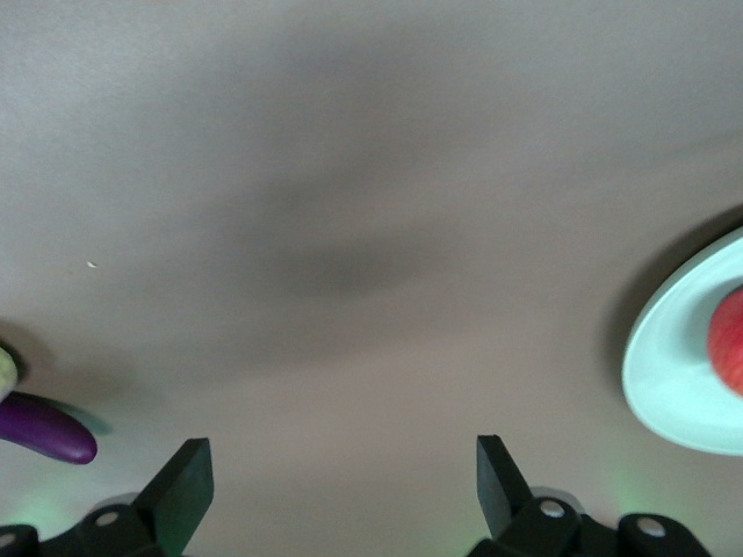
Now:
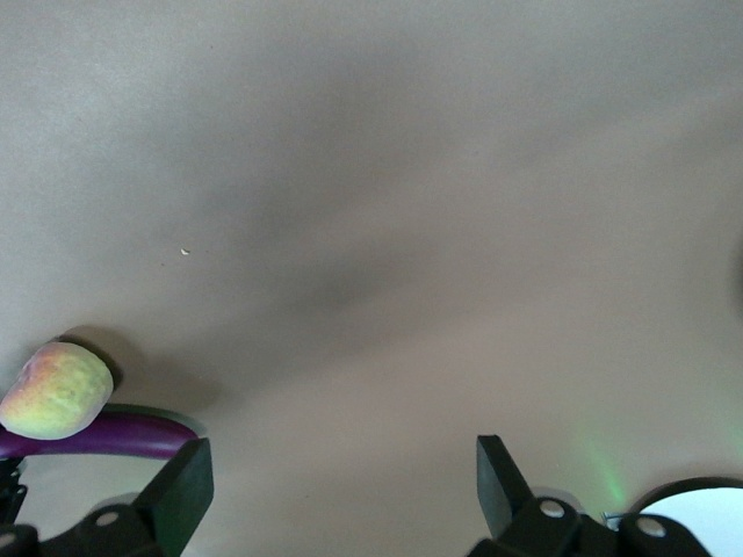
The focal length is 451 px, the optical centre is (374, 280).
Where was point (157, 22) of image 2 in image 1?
[64, 56]
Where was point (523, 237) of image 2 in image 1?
[408, 290]
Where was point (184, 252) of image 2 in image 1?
[91, 264]
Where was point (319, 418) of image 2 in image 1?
[222, 429]
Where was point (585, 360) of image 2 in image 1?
[469, 405]
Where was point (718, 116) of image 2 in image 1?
[579, 209]
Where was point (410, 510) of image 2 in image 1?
[310, 522]
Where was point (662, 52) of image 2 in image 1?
[528, 149]
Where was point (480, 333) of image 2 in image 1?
[371, 370]
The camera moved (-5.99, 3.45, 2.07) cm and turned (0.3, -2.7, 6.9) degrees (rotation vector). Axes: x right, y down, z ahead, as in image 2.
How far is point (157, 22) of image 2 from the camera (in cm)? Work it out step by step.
Same point in image 1: (64, 56)
Lens distortion: small
Without the rotation = (64, 56) rotated by (-0.3, 2.7, -6.9) degrees = (72, 102)
Parallax in x = 72 - 157 = -85 px
Pixels from centre = 72 - 374 = -302 px
Depth = (focal length · move right - pixels from centre · move ahead) / parallax = (451 · (-5.99) - (-302) · 2.07) / (-85) = (-2701.49 - (-625.14)) / (-85) = -2076.35 / (-85) = 24.4 cm
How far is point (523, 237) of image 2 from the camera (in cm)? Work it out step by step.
Same point in image 1: (408, 290)
Lens distortion: small
Without the rotation = (408, 290) rotated by (-0.3, 2.7, -6.9) degrees = (431, 287)
Parallax in x = 431 - 523 = -92 px
Pixels from centre = 431 - 374 = 57 px
Depth = (focal length · move right - pixels from centre · move ahead) / parallax = (451 · (-5.99) - 57 · 2.07) / (-92) = (-2701.49 - 117.99) / (-92) = -2819.48 / (-92) = 30.6 cm
